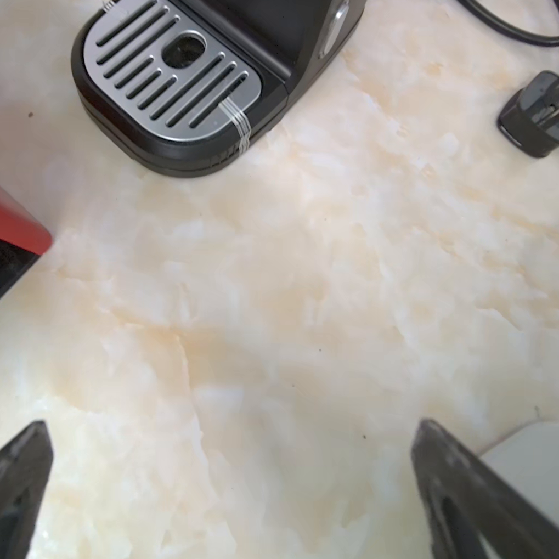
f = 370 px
Q1. can u tell if the plug at (545, 114) is left or right of gripper
A1. Right, no doubt.

Q2. What is the forward (approach-axis) distance from the jaw tips to the plug at (545, 114)?
A2. Close to 17.5 cm.

Q3. In the camera's picture, would you move the gripper up or down to point at the plug at (545, 114)?
A3. Up in the wrist-cam view.

